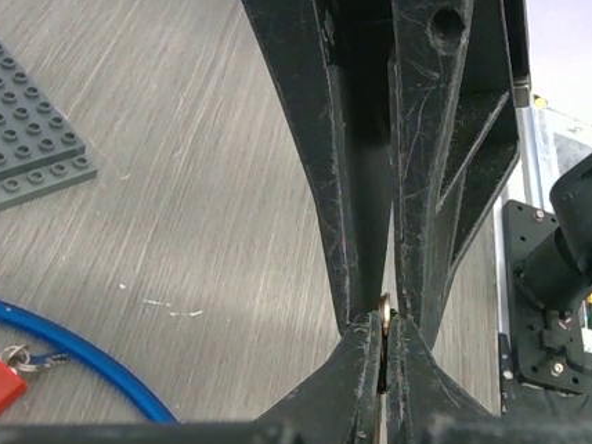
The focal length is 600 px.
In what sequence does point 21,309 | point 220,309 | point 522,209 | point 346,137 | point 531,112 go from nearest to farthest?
point 346,137
point 21,309
point 220,309
point 522,209
point 531,112

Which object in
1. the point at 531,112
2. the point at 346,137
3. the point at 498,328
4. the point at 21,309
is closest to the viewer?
the point at 346,137

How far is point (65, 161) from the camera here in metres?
0.459

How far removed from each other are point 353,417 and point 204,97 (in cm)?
50.0

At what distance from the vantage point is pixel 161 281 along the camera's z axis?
1.414 ft

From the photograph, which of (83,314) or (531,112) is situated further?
(531,112)

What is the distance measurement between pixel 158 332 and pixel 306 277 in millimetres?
118

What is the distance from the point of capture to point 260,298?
1.457 ft

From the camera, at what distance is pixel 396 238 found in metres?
0.148

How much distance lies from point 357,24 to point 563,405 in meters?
0.405

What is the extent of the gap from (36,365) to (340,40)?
0.943ft

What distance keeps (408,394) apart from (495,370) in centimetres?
40.9

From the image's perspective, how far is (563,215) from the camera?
17.35 inches

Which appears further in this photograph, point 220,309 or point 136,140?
point 136,140

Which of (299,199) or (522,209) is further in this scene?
(522,209)

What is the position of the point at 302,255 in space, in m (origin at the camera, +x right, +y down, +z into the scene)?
(0.006, 0.027, 0.478)

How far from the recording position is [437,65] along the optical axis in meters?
0.137

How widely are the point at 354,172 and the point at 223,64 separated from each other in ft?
1.506

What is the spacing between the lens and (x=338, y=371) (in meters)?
0.102

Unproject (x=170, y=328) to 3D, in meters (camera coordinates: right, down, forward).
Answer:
(-0.081, 0.071, 0.412)

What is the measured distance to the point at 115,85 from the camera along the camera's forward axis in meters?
0.533

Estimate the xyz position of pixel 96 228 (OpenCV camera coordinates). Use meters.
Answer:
(-0.137, 0.006, 0.443)

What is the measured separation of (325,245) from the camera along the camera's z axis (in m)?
0.157
